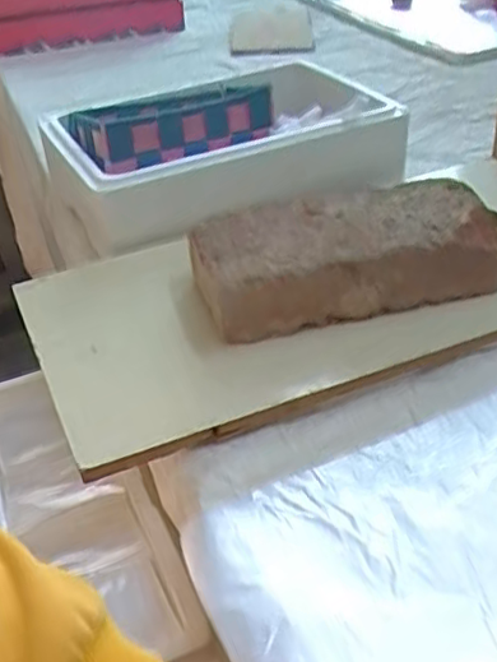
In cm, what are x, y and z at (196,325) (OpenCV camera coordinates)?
(-3.8, -0.4, 54.3)

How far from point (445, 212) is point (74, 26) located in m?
0.82

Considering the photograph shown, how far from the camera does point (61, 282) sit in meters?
0.62

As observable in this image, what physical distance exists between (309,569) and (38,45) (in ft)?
3.36

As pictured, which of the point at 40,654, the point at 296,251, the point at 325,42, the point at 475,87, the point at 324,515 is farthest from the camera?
the point at 325,42

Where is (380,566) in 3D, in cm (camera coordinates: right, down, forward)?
(7.3, 13.0, 40.8)

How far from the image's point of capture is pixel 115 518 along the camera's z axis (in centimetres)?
54.0

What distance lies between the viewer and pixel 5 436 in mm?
633

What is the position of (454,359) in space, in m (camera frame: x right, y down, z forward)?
(0.147, 0.020, 0.532)

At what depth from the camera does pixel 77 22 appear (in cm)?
113.2

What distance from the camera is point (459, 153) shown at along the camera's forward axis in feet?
2.61

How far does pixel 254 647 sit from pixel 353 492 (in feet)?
0.37

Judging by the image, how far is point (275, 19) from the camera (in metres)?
1.18

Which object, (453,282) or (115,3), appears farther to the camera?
(115,3)

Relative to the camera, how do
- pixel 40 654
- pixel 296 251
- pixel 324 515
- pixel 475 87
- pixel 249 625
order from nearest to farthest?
pixel 40 654 < pixel 249 625 < pixel 324 515 < pixel 296 251 < pixel 475 87

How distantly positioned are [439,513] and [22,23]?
1.02m

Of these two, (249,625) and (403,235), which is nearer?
(249,625)

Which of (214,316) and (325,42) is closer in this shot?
(214,316)

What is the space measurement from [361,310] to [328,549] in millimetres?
188

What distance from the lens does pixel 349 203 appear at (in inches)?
22.63

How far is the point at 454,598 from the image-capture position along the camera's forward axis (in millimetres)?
388

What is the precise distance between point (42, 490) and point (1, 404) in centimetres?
10.6

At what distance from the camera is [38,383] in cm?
64.2
